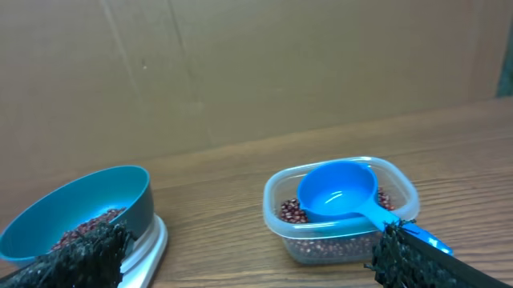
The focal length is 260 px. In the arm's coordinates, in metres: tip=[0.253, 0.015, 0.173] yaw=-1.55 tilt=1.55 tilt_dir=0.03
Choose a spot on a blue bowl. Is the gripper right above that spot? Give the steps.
Blue bowl: at (115, 188)
Spot straight below the gripper: below the image
Error right in the image ≈ -0.248 m
Error up in the image ≈ 0.256 m
Image right, in the arm's axes = (cos(yaw), sin(yaw)) = (cos(-1.55), sin(-1.55)) = (0.021, -1.000)
Image up, in the arm's axes = (-sin(yaw), cos(yaw)) = (1.000, 0.021)
Move = error right · image right + error up · image up = -0.248 · (0.021, -1.000) + 0.256 · (1.000, 0.021) = (0.251, 0.253) m
Target = tip + move = (0.253, 0.015) + (0.251, 0.253) = (0.504, 0.268) m
Length of the move = √(0.251² + 0.253²) = 0.356 m
Lined up (within 0.02 m)? 0.356 ≥ 0.02, so no
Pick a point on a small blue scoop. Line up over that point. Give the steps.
Small blue scoop: at (337, 190)
Spot straight below the gripper: below the image
Error right in the image ≈ 0.075 m
Error up in the image ≈ 0.198 m
Image right, in the arm's axes = (cos(yaw), sin(yaw)) = (cos(-1.55), sin(-1.55)) = (0.021, -1.000)
Image up, in the arm's axes = (-sin(yaw), cos(yaw)) = (1.000, 0.021)
Move = error right · image right + error up · image up = 0.075 · (0.021, -1.000) + 0.198 · (1.000, 0.021) = (0.200, -0.071) m
Target = tip + move = (0.253, 0.015) + (0.200, -0.071) = (0.453, -0.056) m
Length of the move = √(0.200² + (-0.071)²) = 0.212 m
Lined up already (within 0.02 m)? 0.212 ≥ 0.02, so no
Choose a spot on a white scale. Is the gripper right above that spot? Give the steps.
White scale: at (139, 264)
Spot straight below the gripper: below the image
Error right in the image ≈ -0.180 m
Error up in the image ≈ 0.147 m
Image right, in the arm's axes = (cos(yaw), sin(yaw)) = (cos(-1.55), sin(-1.55)) = (0.021, -1.000)
Image up, in the arm's axes = (-sin(yaw), cos(yaw)) = (1.000, 0.021)
Move = error right · image right + error up · image up = -0.180 · (0.021, -1.000) + 0.147 · (1.000, 0.021) = (0.143, 0.183) m
Target = tip + move = (0.253, 0.015) + (0.143, 0.183) = (0.396, 0.198) m
Length of the move = √(0.143² + 0.183²) = 0.232 m
Lined up (within 0.02 m)? 0.232 ≥ 0.02, so no
